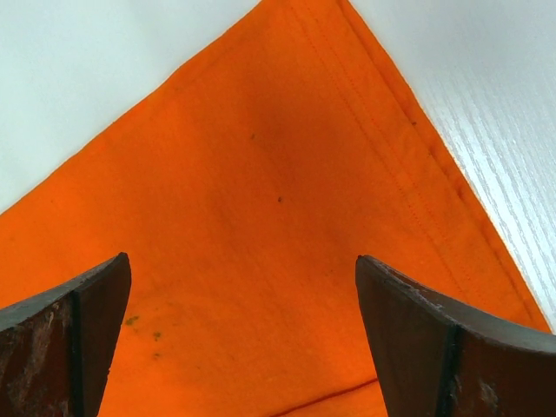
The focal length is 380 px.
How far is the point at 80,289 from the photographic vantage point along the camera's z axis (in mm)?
100

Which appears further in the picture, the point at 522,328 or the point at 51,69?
the point at 51,69

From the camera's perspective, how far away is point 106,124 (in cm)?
22.8

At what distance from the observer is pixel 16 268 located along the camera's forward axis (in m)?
0.260

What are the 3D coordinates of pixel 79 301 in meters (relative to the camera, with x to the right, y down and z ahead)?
(-0.054, 0.025, 0.098)

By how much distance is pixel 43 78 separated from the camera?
0.234 meters

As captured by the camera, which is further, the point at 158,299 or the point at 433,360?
the point at 158,299

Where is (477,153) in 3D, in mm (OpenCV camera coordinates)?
(95, -26, 186)

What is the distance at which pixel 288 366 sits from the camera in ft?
0.729

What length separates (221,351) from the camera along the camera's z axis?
0.758 feet

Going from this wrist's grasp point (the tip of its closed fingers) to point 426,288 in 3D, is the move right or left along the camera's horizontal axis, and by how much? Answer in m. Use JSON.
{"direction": "right", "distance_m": 0.057}

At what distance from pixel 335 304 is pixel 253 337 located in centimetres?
5.5

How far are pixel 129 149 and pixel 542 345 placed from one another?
0.717 ft

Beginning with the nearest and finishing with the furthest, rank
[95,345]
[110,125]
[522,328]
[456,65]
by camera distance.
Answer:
[522,328]
[95,345]
[456,65]
[110,125]

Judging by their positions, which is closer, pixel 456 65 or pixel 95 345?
pixel 95 345

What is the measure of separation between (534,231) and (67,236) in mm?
273

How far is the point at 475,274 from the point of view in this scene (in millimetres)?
193

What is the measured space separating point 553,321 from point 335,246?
0.358 ft

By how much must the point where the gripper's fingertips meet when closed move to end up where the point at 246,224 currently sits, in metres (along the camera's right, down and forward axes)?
(-0.004, -0.012, 0.068)

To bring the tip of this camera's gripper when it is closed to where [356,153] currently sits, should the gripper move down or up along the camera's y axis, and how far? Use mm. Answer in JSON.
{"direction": "up", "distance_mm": 50}

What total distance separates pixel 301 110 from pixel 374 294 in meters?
0.110

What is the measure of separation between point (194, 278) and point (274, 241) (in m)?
0.057

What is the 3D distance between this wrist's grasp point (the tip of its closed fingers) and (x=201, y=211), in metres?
0.082

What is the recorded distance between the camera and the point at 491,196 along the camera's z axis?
0.615ft

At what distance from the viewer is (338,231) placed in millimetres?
205

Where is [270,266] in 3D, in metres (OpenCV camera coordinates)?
(-0.005, 0.033, 0.217)

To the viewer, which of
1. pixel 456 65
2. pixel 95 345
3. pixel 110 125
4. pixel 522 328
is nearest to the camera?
pixel 522 328
